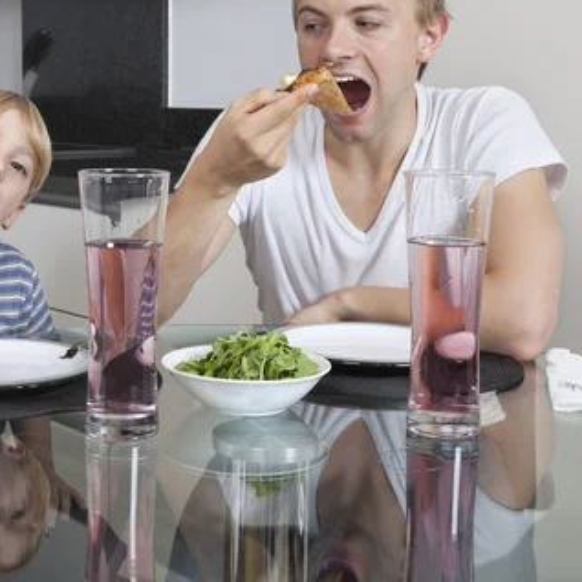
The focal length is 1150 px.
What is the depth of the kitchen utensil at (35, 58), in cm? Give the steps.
Endpoints: (49, 31), (22, 94)
Real size: about 19.8 cm
Apparent size = sqrt((49 - 22)^2 + (94 - 31)^2) = 69 px
Distance from the camera = focal length * real size / apparent size = 1150 * 19.8 / 69 = 330.0 cm
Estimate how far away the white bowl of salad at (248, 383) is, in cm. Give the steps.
Endpoints: (161, 365), (331, 365)
Real size: about 14.4 cm
Apparent size = 331 - 161 = 170 px
Distance from the camera = focal length * real size / apparent size = 1150 * 14.4 / 170 = 97.4 cm
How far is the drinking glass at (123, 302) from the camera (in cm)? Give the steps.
Endpoints: (123, 168), (123, 438)
Real size: about 21.6 cm
Apparent size = 438 - 168 = 270 px
Distance from the camera = focal length * real size / apparent size = 1150 * 21.6 / 270 = 92.0 cm
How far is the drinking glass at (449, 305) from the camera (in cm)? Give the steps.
Endpoints: (449, 169), (449, 438)
Real size: about 21.5 cm
Apparent size = 438 - 169 = 269 px
Distance from the camera = focal length * real size / apparent size = 1150 * 21.5 / 269 = 91.9 cm
